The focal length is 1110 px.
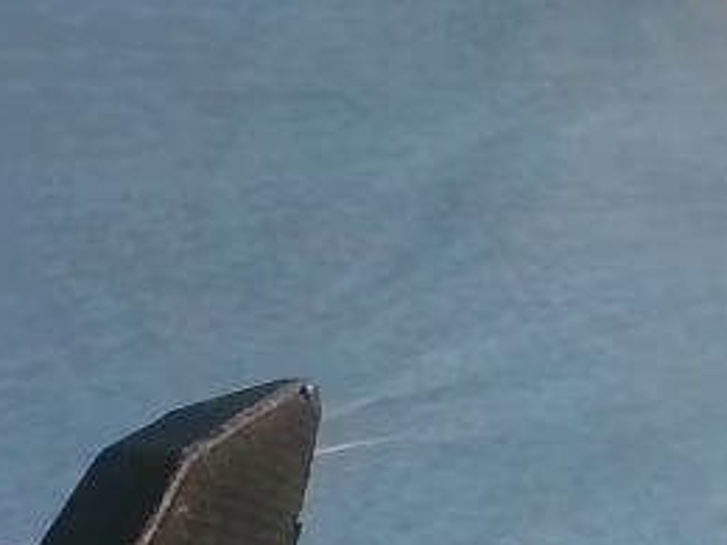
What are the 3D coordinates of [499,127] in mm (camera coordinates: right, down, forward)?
(38, -40, 302)

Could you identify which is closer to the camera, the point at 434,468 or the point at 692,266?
the point at 434,468

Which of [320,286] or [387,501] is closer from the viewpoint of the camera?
[387,501]

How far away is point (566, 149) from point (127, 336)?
0.142m

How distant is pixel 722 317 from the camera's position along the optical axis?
0.251 metres

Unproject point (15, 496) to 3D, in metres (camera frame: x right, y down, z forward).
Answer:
(-0.051, 0.034, 0.175)

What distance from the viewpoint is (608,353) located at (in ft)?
0.757

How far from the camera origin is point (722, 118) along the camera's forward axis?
0.341 m

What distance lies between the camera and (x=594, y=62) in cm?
35.0

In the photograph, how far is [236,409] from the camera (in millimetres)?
92

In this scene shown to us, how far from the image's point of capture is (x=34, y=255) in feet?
0.726

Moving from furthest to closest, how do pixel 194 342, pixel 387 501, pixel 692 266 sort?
pixel 692 266
pixel 194 342
pixel 387 501

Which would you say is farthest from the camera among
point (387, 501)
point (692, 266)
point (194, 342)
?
point (692, 266)

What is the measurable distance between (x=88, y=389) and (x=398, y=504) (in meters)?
0.056

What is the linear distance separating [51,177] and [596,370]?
4.70 inches

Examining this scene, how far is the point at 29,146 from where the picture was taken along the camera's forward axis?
24.9 centimetres

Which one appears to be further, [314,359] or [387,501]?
[314,359]

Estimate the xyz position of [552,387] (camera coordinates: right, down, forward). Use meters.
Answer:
(0.038, 0.023, 0.217)

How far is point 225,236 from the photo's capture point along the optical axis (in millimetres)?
237

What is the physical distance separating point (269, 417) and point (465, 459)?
0.349ft

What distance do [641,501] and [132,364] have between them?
9.4 cm

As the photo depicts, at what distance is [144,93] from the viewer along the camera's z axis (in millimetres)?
275

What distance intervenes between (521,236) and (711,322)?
50 mm
